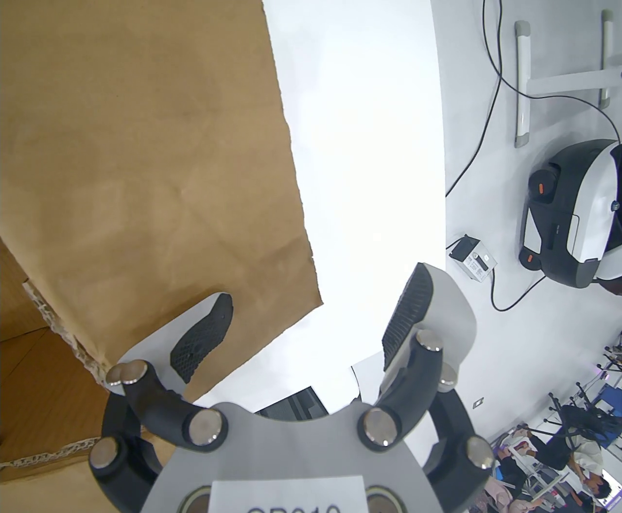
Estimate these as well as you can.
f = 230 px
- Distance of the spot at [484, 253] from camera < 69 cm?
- Nope.
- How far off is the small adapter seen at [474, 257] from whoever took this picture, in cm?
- It's 102.5 cm away.
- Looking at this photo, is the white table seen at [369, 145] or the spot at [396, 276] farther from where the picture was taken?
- The spot at [396, 276] is the more distant one.
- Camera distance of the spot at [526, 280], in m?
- Close to 1.253 m.
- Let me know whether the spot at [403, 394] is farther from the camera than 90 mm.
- Nope.
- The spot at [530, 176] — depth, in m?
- Roughly 1.008 m from the viewpoint.
